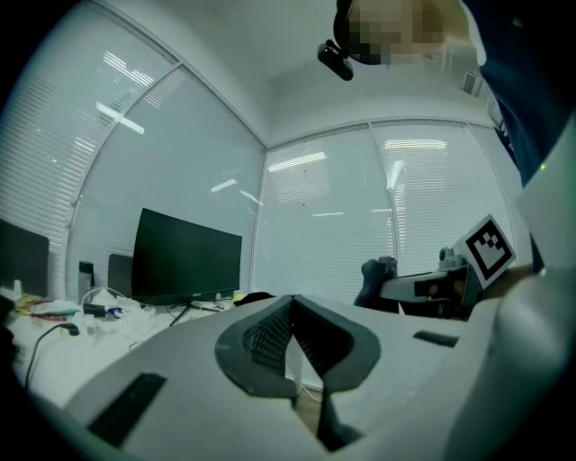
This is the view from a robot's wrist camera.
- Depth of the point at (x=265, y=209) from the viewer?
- 134.3 centimetres
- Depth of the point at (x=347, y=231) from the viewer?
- 96.4 centimetres
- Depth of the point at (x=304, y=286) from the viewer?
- 100.3 centimetres
